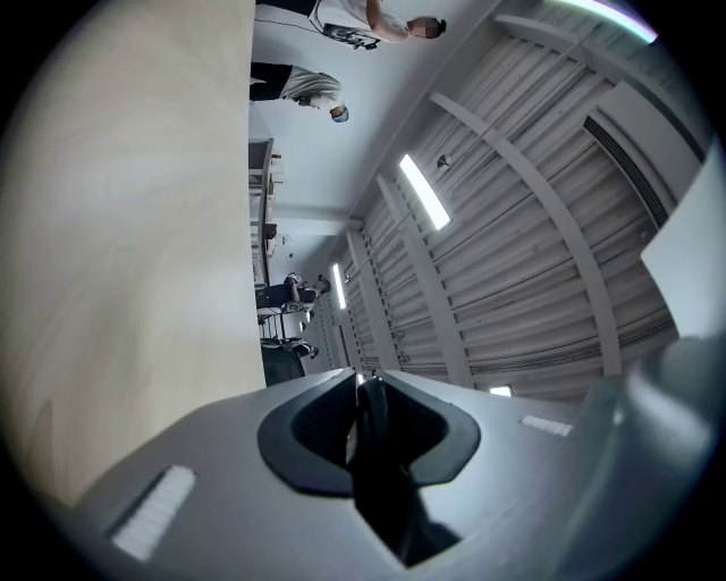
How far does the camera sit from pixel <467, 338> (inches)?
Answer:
82.2
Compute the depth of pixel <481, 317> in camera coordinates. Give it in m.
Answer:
1.919
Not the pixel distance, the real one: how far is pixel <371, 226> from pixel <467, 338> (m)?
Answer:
3.210
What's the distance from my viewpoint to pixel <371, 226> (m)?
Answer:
4.069
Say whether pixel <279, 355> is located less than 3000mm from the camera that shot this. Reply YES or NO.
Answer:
YES
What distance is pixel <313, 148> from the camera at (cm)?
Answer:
237.9
